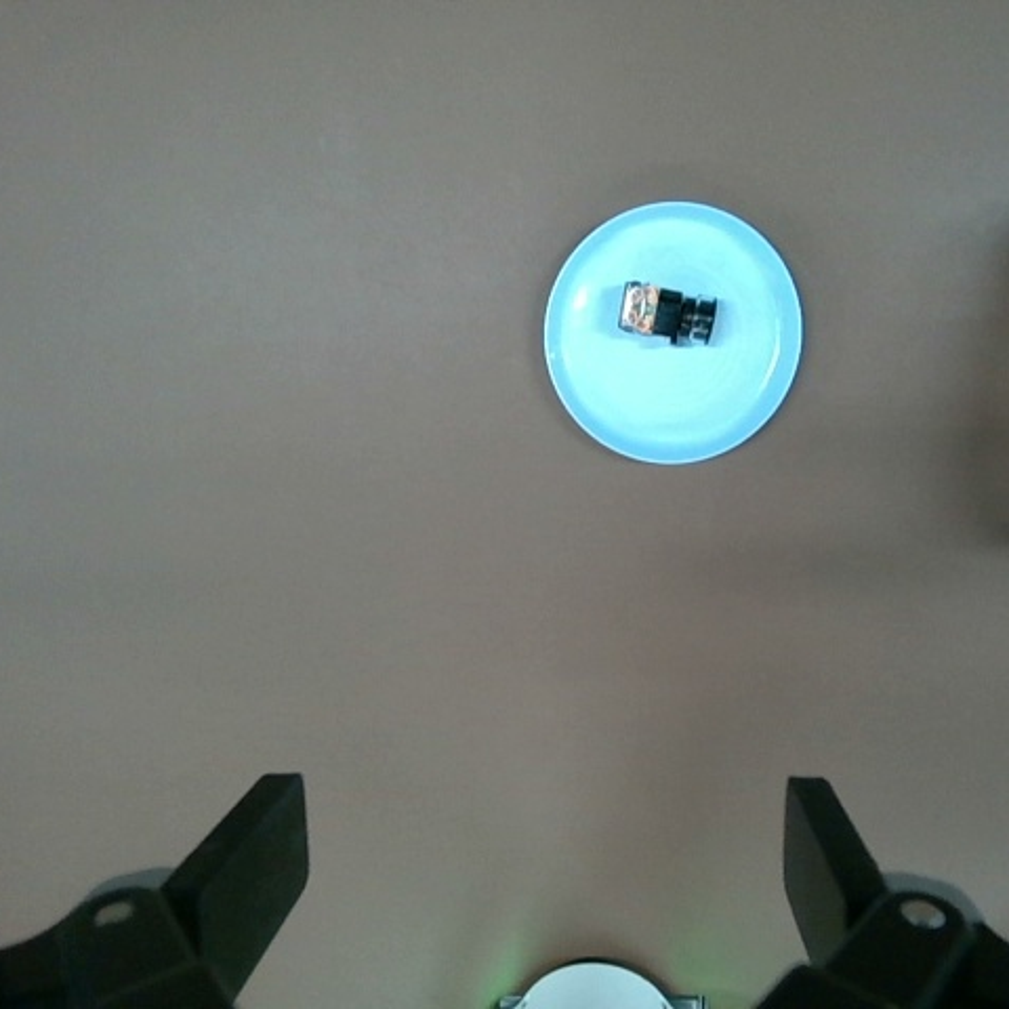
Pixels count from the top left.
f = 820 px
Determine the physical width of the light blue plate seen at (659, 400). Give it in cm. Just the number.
18.6
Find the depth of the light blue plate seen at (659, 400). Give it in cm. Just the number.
61.2
